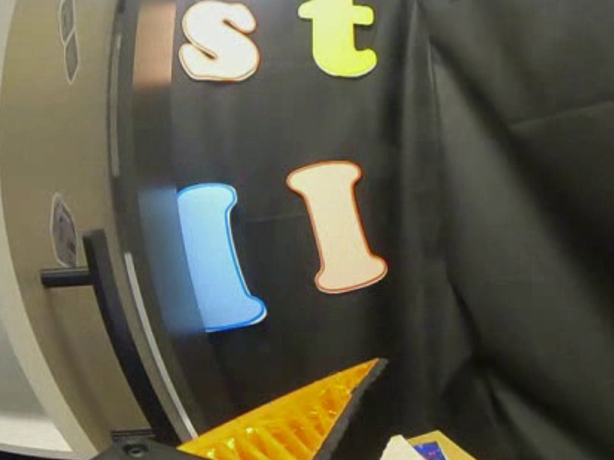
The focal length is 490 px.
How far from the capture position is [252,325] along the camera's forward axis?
3.111 ft

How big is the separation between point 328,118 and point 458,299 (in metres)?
0.565

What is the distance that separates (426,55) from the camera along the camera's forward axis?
1.149m

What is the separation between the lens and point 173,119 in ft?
3.072

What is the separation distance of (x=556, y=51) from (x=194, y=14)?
79.2 centimetres

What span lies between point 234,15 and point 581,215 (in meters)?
0.903

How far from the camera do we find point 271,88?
3.395 feet

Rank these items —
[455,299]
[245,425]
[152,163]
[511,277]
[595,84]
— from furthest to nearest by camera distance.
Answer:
[455,299] → [511,277] → [595,84] → [152,163] → [245,425]

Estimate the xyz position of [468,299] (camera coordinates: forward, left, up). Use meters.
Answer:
(1.038, -0.359, -0.188)

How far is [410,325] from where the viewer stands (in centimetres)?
109.1

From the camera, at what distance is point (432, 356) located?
106.9 cm

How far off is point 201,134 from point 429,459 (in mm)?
797

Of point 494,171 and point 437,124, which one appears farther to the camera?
point 437,124

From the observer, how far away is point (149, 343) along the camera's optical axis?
1.321 feet

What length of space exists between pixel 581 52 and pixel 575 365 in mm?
671

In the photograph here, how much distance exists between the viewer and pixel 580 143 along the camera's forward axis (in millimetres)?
688

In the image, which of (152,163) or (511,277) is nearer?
(152,163)

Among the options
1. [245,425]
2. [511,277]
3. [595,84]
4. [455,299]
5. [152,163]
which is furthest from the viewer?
[455,299]

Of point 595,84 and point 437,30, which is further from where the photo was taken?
point 437,30

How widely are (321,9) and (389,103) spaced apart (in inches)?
13.18

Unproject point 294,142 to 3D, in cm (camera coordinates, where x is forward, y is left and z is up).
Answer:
(103.8, 3.3, 21.2)

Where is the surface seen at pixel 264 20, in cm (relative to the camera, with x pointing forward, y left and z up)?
(104.7, 14.0, 54.4)

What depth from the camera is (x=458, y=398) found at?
3.448ft
